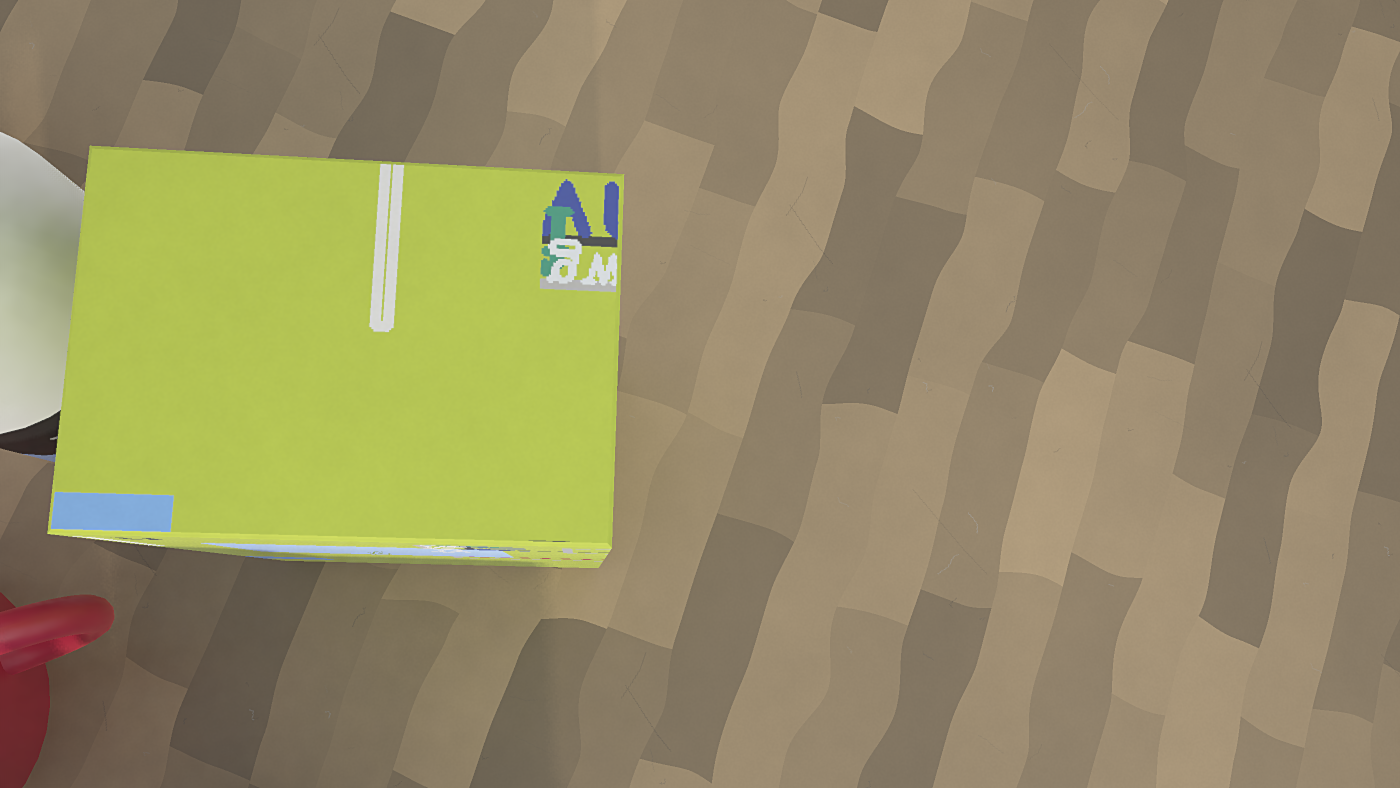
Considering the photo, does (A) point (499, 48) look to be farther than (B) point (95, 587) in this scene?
Yes

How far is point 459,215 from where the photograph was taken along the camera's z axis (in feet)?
0.709

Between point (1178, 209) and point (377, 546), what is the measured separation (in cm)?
30.3

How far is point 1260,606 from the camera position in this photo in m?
0.392

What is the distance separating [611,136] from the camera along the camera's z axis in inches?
15.60

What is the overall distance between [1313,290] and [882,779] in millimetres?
219

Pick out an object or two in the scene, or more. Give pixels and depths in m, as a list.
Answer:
- box (342, 360): 0.210 m

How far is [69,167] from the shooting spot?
378 millimetres

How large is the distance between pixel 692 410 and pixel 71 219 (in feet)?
0.639

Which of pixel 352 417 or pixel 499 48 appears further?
pixel 499 48

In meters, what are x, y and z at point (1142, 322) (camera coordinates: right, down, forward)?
(0.147, -0.024, 0.404)

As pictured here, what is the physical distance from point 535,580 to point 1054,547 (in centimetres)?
16.5

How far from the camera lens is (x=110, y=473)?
203mm

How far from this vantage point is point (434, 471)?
0.208 m

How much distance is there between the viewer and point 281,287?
21.1 cm

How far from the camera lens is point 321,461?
207 mm

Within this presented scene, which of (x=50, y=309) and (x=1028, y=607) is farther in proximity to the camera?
(x=1028, y=607)

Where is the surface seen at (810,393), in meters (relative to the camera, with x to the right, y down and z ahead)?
(0.035, 0.000, 0.389)
